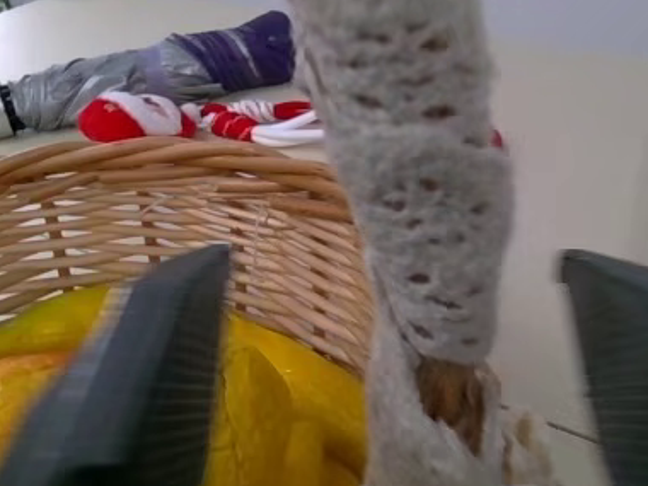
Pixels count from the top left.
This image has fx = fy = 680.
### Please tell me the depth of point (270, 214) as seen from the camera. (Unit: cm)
22.5 centimetres.

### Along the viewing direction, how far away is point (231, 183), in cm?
22.3 centimetres.

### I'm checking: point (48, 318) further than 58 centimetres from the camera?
No.

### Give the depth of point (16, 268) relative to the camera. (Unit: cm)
23.5 centimetres.

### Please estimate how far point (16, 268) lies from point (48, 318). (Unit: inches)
0.8 inches.

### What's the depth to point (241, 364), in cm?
18.7 centimetres.

